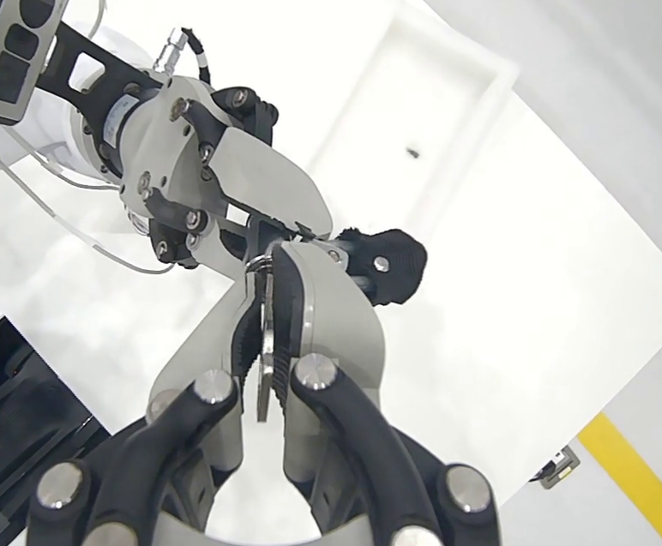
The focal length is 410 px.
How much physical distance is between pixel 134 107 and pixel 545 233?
1.486ft

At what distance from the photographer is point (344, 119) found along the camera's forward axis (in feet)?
1.49

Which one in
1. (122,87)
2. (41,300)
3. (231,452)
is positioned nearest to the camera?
(231,452)

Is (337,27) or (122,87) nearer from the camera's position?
(122,87)

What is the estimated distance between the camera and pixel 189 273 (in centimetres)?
44.6

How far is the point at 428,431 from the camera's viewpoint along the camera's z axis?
1.543 ft

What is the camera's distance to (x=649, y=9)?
1.20 m

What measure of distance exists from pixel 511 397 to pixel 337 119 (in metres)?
0.37

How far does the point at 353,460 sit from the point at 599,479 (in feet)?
4.77

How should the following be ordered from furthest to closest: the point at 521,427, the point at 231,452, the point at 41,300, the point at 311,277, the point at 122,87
the point at 521,427 → the point at 41,300 → the point at 122,87 → the point at 311,277 → the point at 231,452

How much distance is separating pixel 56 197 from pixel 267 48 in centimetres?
29.6

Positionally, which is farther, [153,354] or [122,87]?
[153,354]

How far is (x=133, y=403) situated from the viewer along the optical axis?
43.7 cm

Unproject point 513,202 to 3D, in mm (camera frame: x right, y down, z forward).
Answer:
(203, -80, 484)

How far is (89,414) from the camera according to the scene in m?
0.77

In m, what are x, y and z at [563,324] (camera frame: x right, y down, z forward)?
(0.262, 0.058, 0.491)

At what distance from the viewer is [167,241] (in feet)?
0.65

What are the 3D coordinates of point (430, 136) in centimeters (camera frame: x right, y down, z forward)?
(10.6, -15.1, 46.2)

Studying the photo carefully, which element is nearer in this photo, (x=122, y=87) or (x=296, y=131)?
(x=122, y=87)

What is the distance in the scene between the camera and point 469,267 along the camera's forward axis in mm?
478

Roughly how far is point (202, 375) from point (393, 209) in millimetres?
397

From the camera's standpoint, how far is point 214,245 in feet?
0.64

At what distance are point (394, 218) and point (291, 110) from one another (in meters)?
0.17
